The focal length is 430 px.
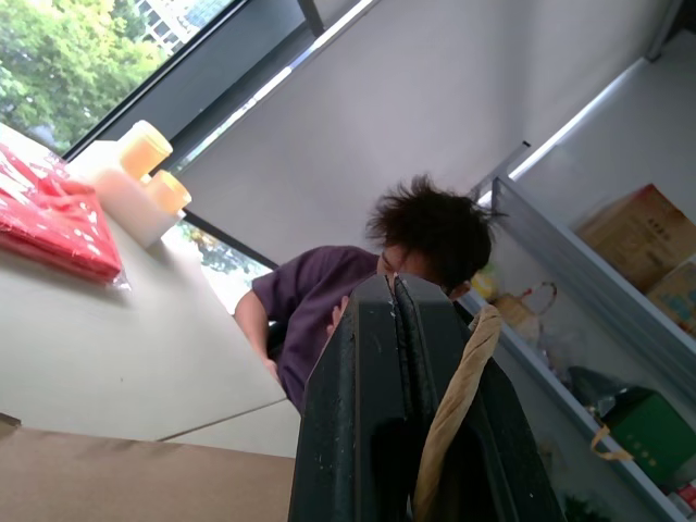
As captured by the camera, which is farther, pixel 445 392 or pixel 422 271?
pixel 422 271

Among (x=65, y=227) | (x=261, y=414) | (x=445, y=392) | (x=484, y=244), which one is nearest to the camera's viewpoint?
(x=445, y=392)

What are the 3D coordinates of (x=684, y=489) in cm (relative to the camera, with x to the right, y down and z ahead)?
(101.4, 69.3, 126.9)

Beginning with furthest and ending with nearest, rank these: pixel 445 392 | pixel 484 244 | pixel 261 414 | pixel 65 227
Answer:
pixel 484 244 > pixel 261 414 > pixel 65 227 > pixel 445 392

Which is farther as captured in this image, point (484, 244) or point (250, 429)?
point (484, 244)

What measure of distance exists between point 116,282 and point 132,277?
60 mm

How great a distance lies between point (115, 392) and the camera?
35.5cm

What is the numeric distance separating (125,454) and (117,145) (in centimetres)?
43.1

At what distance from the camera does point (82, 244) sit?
422mm

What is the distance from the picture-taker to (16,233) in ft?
1.164

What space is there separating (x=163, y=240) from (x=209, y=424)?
35.5 cm

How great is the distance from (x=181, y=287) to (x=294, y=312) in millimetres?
399

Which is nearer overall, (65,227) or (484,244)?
(65,227)

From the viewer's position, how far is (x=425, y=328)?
6.9 centimetres

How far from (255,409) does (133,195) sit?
1.073 feet

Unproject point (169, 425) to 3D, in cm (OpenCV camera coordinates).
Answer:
(-16.1, 14.9, 38.0)

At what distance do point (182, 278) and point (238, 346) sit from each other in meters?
0.134

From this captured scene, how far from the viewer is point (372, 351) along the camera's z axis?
67 mm

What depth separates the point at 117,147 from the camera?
57.8 centimetres

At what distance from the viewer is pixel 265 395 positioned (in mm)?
605

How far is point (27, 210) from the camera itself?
38.4 cm

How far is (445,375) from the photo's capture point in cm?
6.2

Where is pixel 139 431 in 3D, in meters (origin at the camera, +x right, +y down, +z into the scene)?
(-0.171, 0.140, 0.346)
